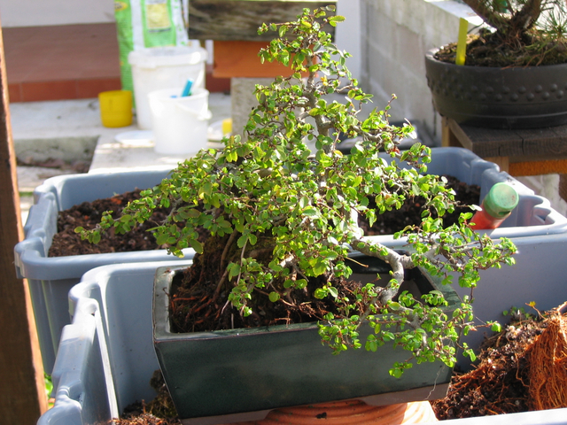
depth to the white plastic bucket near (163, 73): 3.0 metres
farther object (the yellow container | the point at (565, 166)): the yellow container
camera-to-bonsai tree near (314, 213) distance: 1.0 metres
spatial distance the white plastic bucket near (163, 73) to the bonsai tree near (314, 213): 2.0 metres
